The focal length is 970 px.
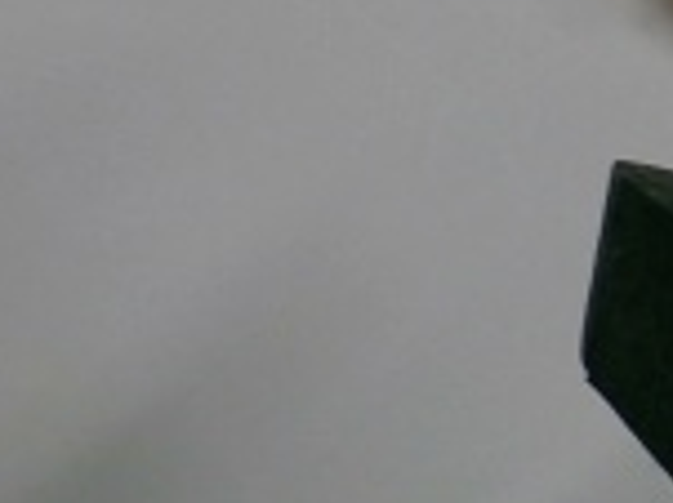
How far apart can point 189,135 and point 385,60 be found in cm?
4.7

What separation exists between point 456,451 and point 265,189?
0.187 feet

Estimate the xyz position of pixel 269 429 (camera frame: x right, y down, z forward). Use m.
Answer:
(-0.011, 0.028, 0.158)

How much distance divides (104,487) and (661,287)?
88 millimetres

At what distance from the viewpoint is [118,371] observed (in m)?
0.158

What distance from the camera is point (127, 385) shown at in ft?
0.516

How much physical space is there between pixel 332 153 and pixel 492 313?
4.2cm

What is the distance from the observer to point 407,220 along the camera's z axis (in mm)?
186

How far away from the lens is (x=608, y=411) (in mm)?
171

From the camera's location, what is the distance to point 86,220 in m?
0.173

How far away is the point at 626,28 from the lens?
0.225 metres

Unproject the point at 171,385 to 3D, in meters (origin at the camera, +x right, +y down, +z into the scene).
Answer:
(-0.027, 0.022, 0.159)

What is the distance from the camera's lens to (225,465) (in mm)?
153

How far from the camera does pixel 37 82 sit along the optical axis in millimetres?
190

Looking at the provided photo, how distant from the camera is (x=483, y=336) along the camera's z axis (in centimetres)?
17.5

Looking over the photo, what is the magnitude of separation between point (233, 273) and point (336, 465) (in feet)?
0.122

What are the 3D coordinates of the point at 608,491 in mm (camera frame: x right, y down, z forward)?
(39, 36, 164)

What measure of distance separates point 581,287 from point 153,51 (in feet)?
0.307
